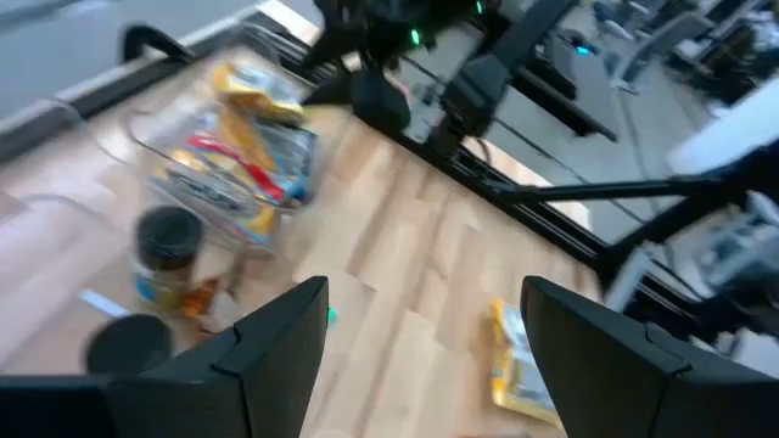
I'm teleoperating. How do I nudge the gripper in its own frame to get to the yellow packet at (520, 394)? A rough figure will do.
0.13m to the right, 0.27m down, 0.24m forward
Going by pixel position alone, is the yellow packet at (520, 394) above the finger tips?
no
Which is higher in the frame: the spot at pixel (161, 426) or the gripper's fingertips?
the gripper's fingertips
